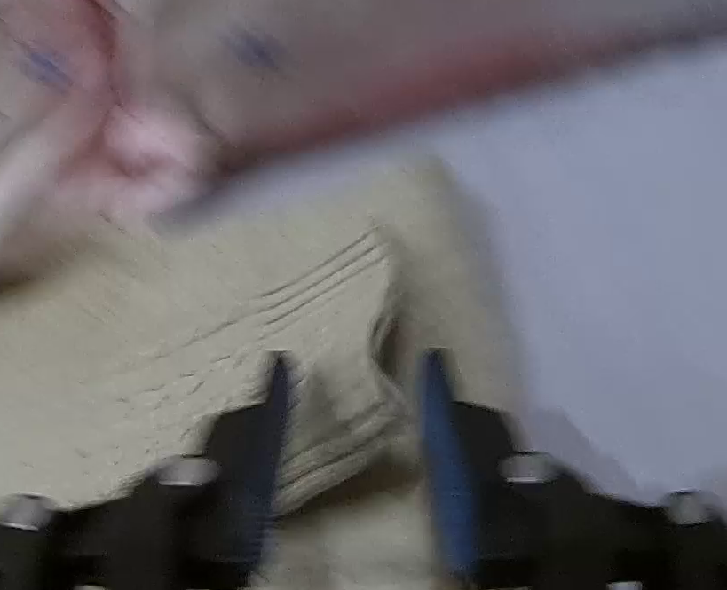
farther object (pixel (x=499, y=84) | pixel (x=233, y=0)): pixel (x=499, y=84)
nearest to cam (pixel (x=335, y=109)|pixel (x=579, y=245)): pixel (x=579, y=245)
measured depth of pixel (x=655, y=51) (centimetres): 23.5
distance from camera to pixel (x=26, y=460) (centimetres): 21.0
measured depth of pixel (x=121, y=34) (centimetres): 22.6
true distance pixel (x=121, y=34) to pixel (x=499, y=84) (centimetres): 18.9
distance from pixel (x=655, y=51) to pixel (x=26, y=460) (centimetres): 37.2
